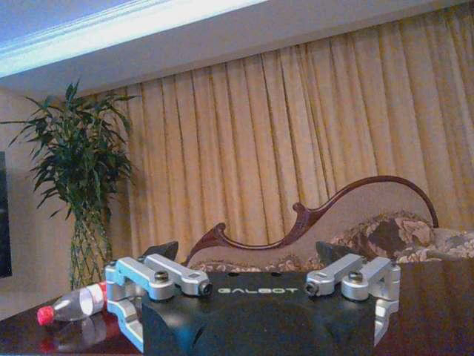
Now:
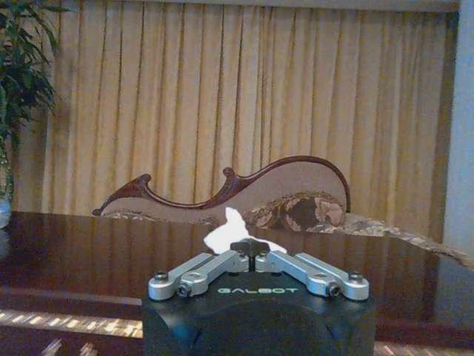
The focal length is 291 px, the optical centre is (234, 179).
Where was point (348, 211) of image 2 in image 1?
[436, 226]
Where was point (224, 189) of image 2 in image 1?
[297, 224]
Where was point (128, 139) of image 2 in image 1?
[197, 192]
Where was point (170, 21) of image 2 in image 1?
[216, 81]
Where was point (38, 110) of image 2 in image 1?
[121, 183]
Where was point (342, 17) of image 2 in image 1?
[379, 32]
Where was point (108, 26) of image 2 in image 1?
[165, 98]
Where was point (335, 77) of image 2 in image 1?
[386, 90]
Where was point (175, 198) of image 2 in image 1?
[251, 241]
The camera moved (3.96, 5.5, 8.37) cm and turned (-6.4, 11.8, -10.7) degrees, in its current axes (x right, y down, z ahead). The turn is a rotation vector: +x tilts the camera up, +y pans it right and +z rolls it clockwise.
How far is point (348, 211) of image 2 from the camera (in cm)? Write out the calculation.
Same point in image 1: (436, 226)
Lens distortion: small
With the camera's turn undone = (436, 226) rotated by (6.4, -11.8, 10.7) degrees = (348, 217)
Shift in y = 217 − 211 = 6 px, too small to triangulate
Estimated depth ≈ 190.2 cm
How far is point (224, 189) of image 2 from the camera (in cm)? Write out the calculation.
Same point in image 1: (297, 224)
Lens distortion: small
With the camera's turn undone = (297, 224) rotated by (6.4, -11.8, 10.7) degrees = (230, 196)
Shift in y = 196 − 189 = 7 px, too small to triangulate
Estimated depth ≈ 195.9 cm
